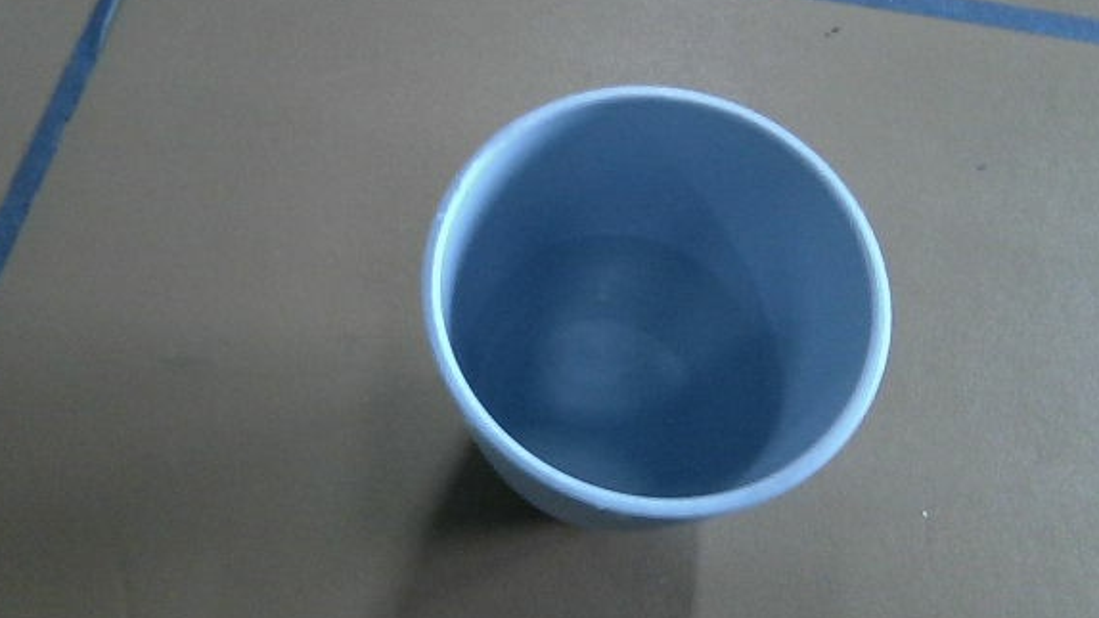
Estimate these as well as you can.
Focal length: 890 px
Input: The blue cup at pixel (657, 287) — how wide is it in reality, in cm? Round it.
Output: 8 centimetres
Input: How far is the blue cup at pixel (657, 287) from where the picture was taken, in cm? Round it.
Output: 22 centimetres
